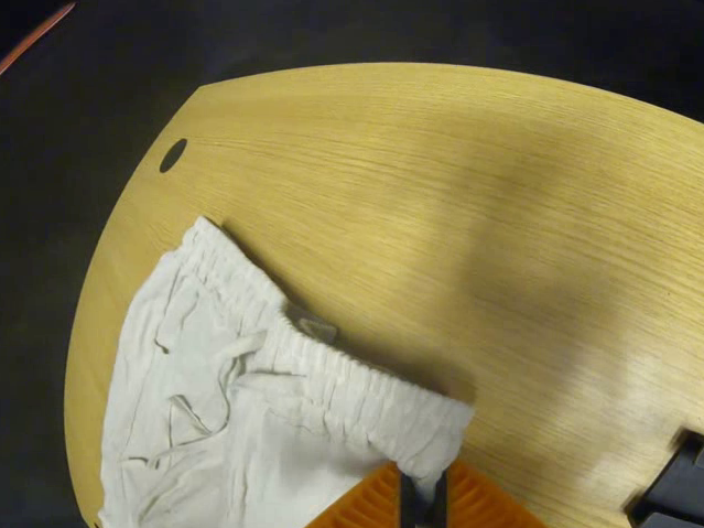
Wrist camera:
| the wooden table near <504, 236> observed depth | 16 cm |
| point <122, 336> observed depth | 27 cm |
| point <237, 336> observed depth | 20 cm |
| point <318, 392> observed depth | 14 cm |
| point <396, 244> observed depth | 19 cm |
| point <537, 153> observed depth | 17 cm |
